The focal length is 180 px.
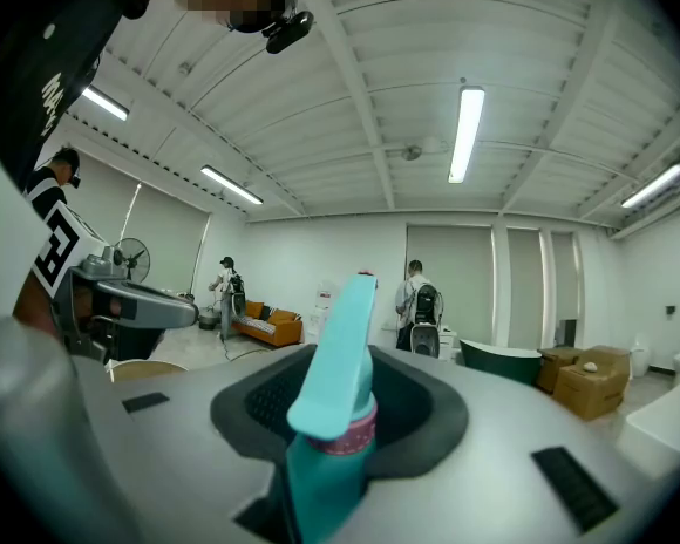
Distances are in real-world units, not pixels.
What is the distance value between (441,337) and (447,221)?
1.958m

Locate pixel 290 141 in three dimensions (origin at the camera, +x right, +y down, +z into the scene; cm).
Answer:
(-63.3, -161.6, 183.5)

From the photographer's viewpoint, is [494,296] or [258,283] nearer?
[494,296]

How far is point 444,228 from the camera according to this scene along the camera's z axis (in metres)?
2.774

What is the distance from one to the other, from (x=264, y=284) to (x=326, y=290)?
1.775m

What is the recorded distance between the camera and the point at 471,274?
2513 mm

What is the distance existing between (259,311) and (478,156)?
4553 mm

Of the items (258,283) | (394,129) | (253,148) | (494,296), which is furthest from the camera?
(258,283)

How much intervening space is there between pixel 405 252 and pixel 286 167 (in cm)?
238.4

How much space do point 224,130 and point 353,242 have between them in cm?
270.3

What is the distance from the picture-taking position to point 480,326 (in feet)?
7.704

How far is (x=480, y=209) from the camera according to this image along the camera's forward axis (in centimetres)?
228.7

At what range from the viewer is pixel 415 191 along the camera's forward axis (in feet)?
8.419

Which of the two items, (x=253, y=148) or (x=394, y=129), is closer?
(x=394, y=129)

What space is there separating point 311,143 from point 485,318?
3627 millimetres

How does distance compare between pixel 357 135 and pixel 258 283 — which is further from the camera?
pixel 258 283

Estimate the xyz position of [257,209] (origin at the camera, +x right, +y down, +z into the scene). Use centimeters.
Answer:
(-207.8, -154.9, 403.7)

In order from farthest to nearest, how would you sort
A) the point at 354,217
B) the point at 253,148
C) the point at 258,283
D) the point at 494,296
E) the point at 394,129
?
1. the point at 258,283
2. the point at 354,217
3. the point at 494,296
4. the point at 253,148
5. the point at 394,129

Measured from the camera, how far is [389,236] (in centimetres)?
308.8

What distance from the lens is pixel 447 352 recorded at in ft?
6.527

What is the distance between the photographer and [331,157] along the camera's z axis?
207.7 cm

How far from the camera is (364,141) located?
173.6cm

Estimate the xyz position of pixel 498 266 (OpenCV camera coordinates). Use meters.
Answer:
(2.540, -0.051, 2.245)
